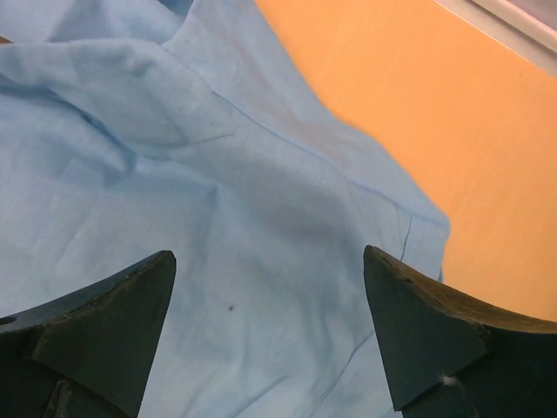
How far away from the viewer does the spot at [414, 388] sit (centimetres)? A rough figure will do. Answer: Around 9 cm
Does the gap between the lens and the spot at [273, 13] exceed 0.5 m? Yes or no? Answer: No
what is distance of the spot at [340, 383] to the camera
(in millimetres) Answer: Around 247 mm
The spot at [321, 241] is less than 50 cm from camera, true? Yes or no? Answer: Yes
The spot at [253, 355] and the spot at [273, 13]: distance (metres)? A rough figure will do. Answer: Around 0.24 m
